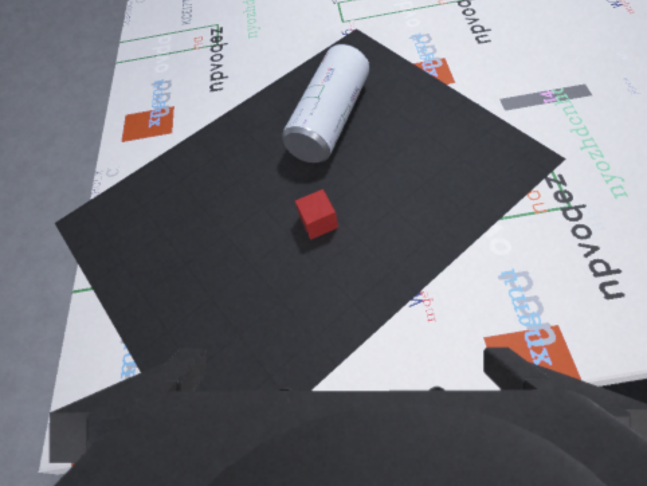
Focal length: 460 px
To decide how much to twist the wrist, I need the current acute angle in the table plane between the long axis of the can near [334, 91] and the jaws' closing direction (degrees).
68 deg
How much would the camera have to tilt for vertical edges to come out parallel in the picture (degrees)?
61 deg
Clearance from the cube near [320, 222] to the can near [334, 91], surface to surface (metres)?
0.045 m
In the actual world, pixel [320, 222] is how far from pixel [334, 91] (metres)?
0.142 m
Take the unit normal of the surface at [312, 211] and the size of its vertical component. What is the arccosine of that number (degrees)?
0 deg
